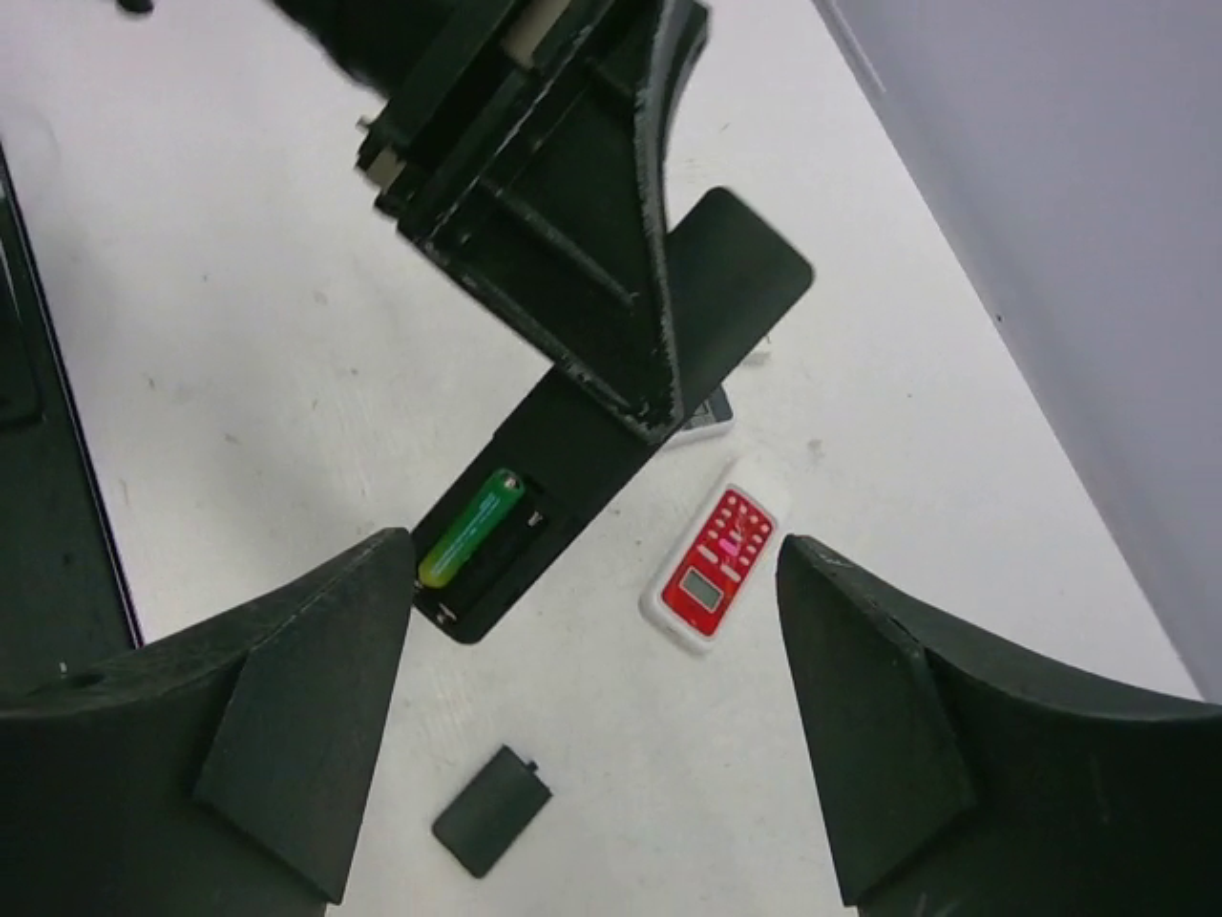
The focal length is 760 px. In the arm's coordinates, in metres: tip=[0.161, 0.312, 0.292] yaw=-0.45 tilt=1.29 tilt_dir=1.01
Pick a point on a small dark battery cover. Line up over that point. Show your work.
Small dark battery cover: pixel (499, 803)
Where the gripper would land: (495, 626)
Error right in the image ≈ 0.048 m
Error up in the image ≈ -0.054 m
Image right, in the arm's axes = (cos(yaw), sin(yaw)) = (cos(-0.45), sin(-0.45)) = (0.900, -0.435)
Image up, in the arm's axes = (-sin(yaw), cos(yaw)) = (0.435, 0.900)
Move = error right * image right + error up * image up = 0.048 * (0.900, -0.435) + (-0.054) * (0.435, 0.900) = (0.020, -0.069) m
New position = tip + move = (0.161, 0.312) + (0.020, -0.069) = (0.181, 0.243) m
Length of the move = sqrt(0.020^2 + (-0.069)^2) = 0.072 m
Lined up to begin with (within 0.02 m)? 0.072 >= 0.02, so no
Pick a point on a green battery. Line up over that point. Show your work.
Green battery: pixel (503, 488)
Where the gripper would land: (495, 626)
Error right in the image ≈ -0.007 m
Error up in the image ≈ 0.035 m
Image right, in the arm's axes = (cos(yaw), sin(yaw)) = (cos(-0.45), sin(-0.45)) = (0.900, -0.435)
Image up, in the arm's axes = (-sin(yaw), cos(yaw)) = (0.435, 0.900)
Move = error right * image right + error up * image up = -0.007 * (0.900, -0.435) + 0.035 * (0.435, 0.900) = (0.009, 0.035) m
New position = tip + move = (0.161, 0.312) + (0.009, 0.035) = (0.170, 0.347) m
Length of the move = sqrt(0.009^2 + 0.035^2) = 0.036 m
Lined up to begin with (within 0.02 m)? 0.036 >= 0.02, so no
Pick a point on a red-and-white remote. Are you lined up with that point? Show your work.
Red-and-white remote: pixel (707, 572)
Where the gripper would land: (495, 626)
Error right in the image ≈ 0.171 m
Error up in the image ≈ 0.077 m
Image right, in the arm's axes = (cos(yaw), sin(yaw)) = (cos(-0.45), sin(-0.45)) = (0.900, -0.435)
Image up, in the arm's axes = (-sin(yaw), cos(yaw)) = (0.435, 0.900)
Move = error right * image right + error up * image up = 0.171 * (0.900, -0.435) + 0.077 * (0.435, 0.900) = (0.187, -0.005) m
New position = tip + move = (0.161, 0.312) + (0.187, -0.005) = (0.348, 0.307) m
Length of the move = sqrt(0.187^2 + (-0.005)^2) = 0.187 m
Lined up (within 0.02 m)? 0.187 >= 0.02, so no
